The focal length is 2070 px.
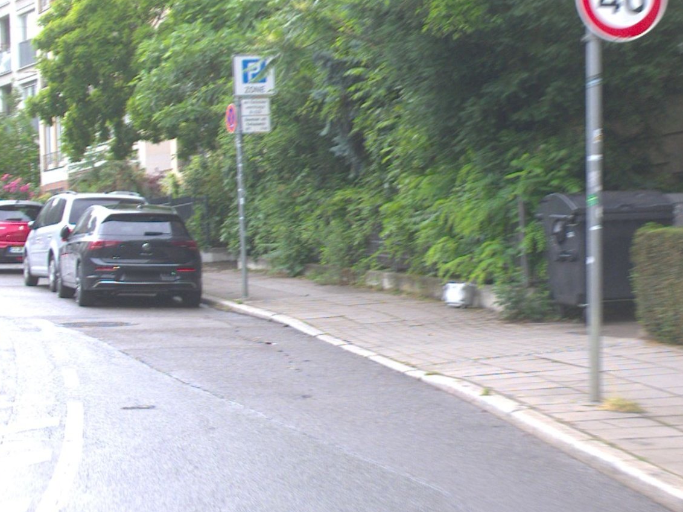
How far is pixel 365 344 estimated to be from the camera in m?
23.3

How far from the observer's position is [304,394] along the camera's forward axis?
58.3 feet

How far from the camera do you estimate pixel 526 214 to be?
2378cm

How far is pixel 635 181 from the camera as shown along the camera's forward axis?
24.2 m

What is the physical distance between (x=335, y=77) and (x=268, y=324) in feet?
14.7

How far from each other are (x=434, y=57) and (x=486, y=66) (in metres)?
0.78

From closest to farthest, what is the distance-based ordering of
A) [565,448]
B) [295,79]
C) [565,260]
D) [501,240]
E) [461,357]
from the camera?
[565,448] → [461,357] → [565,260] → [501,240] → [295,79]

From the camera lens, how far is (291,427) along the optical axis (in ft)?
49.4

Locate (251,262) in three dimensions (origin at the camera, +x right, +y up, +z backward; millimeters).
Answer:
(-1718, -112, -39468)

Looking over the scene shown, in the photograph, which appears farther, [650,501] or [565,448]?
[565,448]

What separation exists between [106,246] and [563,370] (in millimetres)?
12106

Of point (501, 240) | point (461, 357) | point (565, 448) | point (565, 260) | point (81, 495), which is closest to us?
point (81, 495)

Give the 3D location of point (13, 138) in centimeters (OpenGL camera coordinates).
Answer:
(-1253, 446, -7926)

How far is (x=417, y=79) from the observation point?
2414 centimetres

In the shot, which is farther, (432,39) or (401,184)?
(401,184)

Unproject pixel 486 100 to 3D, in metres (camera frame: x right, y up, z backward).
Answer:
(1.72, 1.83, -24.42)

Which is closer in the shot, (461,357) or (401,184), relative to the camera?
(461,357)

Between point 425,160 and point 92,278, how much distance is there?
5588 millimetres

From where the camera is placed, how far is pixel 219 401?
1728 cm

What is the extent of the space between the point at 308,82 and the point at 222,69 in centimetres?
974

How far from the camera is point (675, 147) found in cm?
2463

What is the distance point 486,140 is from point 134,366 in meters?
5.29

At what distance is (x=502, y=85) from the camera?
24.5m
